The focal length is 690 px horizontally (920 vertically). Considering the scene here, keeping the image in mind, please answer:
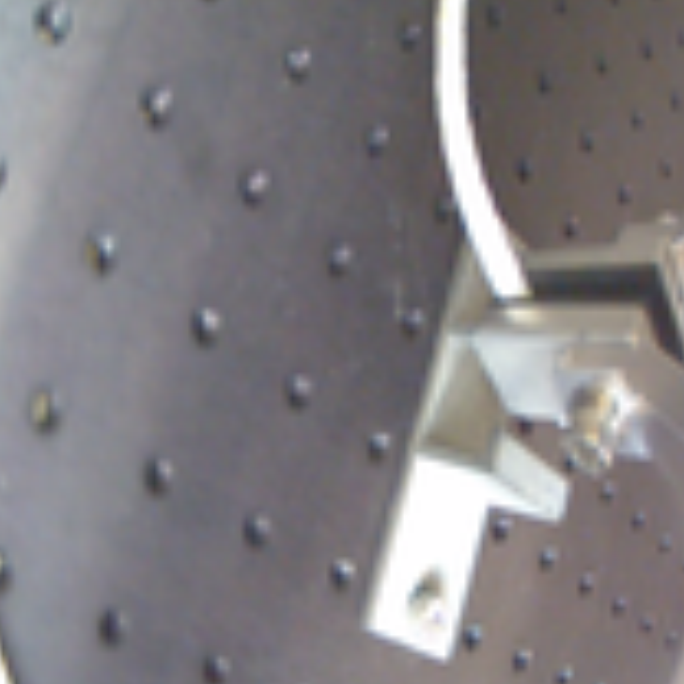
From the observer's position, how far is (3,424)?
0.11 meters

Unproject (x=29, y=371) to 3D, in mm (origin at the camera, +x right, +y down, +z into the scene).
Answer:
(-57, 4, 117)

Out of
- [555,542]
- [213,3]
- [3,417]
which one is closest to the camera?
[3,417]

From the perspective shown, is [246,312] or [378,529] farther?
[378,529]

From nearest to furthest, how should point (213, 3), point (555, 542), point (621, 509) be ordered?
point (213, 3)
point (555, 542)
point (621, 509)

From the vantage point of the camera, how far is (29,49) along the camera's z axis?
115 millimetres

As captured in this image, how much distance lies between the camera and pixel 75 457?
0.400 feet

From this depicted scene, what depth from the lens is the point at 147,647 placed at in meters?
0.13

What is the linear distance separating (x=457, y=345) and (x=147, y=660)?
94 mm

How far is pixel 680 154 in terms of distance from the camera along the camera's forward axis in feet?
0.82

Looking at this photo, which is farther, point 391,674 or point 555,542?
point 555,542

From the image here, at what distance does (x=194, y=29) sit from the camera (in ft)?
0.44

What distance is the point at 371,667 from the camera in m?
0.16

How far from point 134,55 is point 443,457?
0.319 feet

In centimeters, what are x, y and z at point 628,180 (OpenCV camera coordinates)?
(10.0, -4.2, 22.4)

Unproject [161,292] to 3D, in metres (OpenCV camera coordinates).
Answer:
(-0.035, -0.007, 0.131)

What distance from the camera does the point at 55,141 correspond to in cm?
11.9

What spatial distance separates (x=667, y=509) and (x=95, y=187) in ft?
0.73

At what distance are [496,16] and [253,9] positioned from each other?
0.259ft

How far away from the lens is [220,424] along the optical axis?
13.9 centimetres

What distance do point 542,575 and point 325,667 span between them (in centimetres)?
7.9

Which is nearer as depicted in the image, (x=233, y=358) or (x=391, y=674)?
(x=233, y=358)

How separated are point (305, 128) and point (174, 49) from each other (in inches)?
1.29
